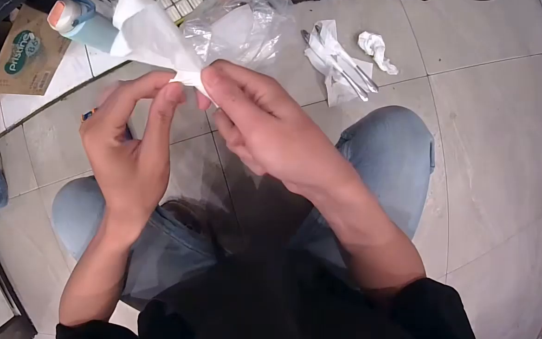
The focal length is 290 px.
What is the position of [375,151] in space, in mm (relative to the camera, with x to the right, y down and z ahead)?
(114, -19, 293)

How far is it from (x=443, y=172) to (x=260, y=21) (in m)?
0.639

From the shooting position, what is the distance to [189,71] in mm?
186

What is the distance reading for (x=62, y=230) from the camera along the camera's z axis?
27.7 cm

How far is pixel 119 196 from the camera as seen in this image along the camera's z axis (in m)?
0.188

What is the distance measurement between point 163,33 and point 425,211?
0.799 metres

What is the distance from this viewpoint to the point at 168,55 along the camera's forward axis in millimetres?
167

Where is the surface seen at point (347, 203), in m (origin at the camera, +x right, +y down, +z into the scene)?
(0.063, 0.027, 0.226)

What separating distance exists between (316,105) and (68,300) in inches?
24.77

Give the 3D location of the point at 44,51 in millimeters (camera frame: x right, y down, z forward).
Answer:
(-563, -314, 514)

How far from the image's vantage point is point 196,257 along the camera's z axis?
0.406 metres

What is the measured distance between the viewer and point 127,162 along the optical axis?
0.590ft

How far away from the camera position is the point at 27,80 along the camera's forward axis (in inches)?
20.05

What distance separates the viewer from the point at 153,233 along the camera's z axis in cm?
34.1

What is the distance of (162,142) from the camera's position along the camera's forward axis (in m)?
0.196
